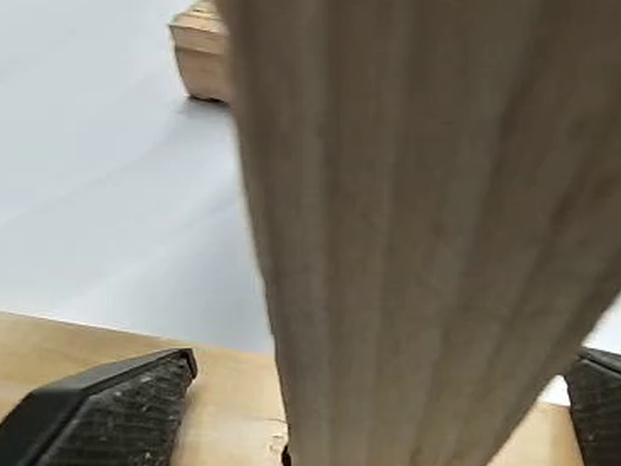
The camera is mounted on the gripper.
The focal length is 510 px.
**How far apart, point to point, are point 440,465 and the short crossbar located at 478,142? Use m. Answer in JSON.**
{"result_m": 0.049}

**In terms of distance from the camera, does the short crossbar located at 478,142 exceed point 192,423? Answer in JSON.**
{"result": false}

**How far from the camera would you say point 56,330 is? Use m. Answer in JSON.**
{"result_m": 0.111}

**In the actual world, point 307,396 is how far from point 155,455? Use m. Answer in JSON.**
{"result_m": 0.038}

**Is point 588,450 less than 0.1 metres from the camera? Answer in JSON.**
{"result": true}

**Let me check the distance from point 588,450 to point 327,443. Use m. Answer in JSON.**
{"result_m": 0.046}

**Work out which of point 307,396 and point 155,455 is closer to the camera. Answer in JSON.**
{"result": "point 307,396"}

